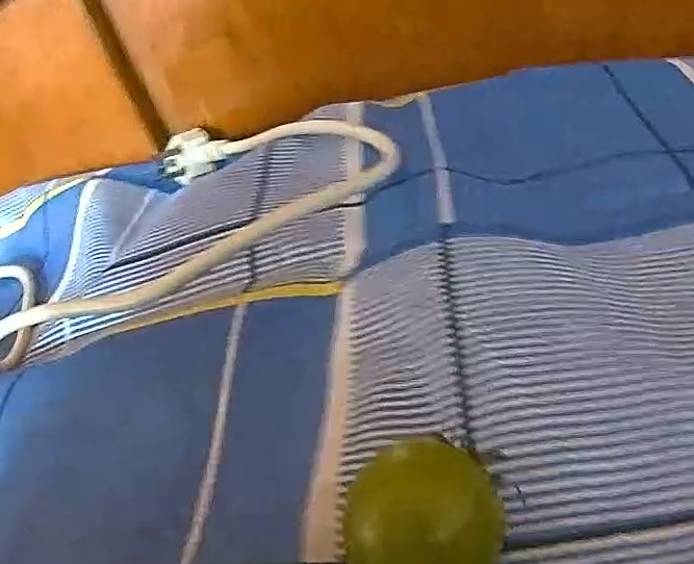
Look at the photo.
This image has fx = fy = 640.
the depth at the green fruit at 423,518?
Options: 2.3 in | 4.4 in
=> 4.4 in
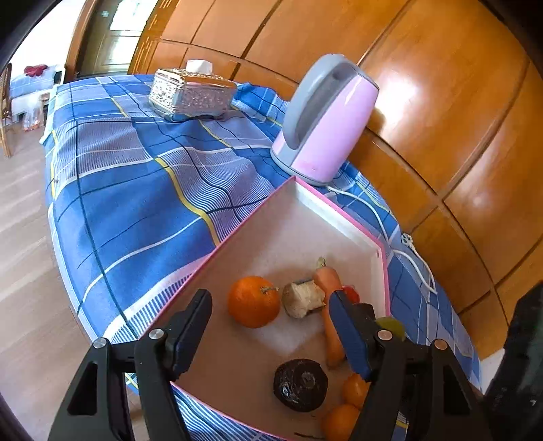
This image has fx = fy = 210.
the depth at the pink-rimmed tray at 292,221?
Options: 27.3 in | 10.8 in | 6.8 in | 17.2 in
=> 10.8 in
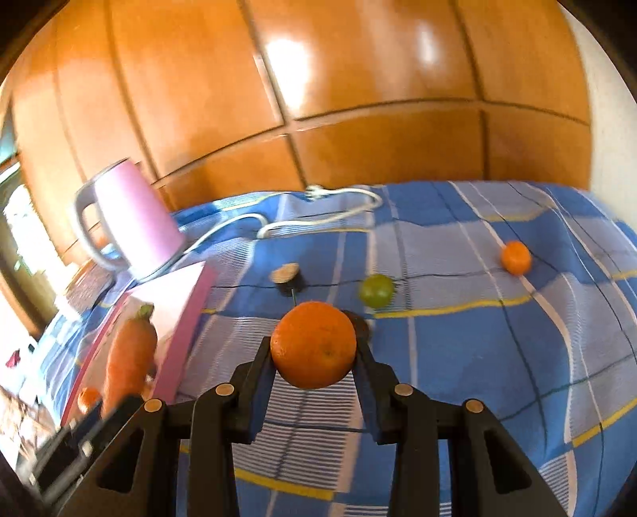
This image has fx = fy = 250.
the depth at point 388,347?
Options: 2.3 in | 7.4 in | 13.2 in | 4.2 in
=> 7.4 in
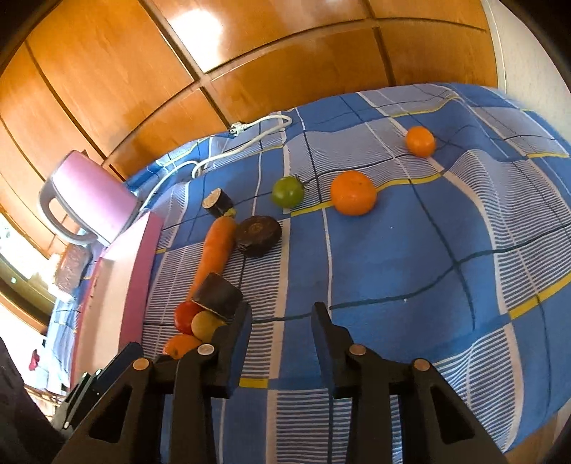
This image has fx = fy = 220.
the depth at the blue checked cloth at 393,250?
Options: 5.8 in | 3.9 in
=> 5.8 in
